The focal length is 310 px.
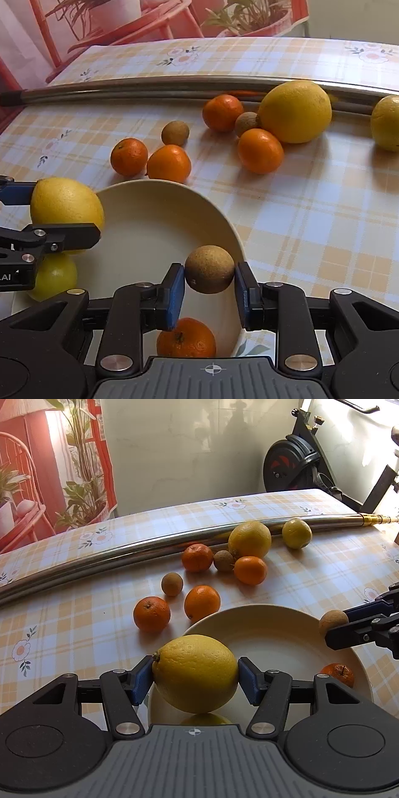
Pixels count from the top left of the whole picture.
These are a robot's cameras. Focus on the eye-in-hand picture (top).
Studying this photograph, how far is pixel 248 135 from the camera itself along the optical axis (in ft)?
0.815

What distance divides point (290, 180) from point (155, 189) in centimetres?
11.0

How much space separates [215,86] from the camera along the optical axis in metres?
0.325

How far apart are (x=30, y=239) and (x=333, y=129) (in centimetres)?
26.2

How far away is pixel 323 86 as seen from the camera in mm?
268

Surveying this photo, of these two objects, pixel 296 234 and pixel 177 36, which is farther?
pixel 177 36

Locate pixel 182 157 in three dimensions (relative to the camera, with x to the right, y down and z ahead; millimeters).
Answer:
(-15, -36, 267)

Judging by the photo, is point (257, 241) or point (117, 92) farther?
point (117, 92)

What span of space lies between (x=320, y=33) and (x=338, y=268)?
1.337 m

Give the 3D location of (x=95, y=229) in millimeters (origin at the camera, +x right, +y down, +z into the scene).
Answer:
(-73, 21, 212)

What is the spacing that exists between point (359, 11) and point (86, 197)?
53.21 inches

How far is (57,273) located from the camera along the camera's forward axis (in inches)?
8.71

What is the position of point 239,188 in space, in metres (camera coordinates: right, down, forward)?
(0.034, -0.009, 0.261)

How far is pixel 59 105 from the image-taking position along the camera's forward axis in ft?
1.563

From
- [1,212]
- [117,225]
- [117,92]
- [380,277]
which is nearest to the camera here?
[380,277]

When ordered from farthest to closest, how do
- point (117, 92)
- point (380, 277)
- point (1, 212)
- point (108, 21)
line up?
1. point (108, 21)
2. point (117, 92)
3. point (1, 212)
4. point (380, 277)

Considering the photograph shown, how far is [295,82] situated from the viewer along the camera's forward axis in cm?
24.2

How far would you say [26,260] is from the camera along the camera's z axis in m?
0.146

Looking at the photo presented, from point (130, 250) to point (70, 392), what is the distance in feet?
0.685

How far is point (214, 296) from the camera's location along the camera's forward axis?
0.671ft

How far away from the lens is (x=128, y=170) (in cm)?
29.6

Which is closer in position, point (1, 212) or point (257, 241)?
point (257, 241)

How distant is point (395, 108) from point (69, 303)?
24.9cm
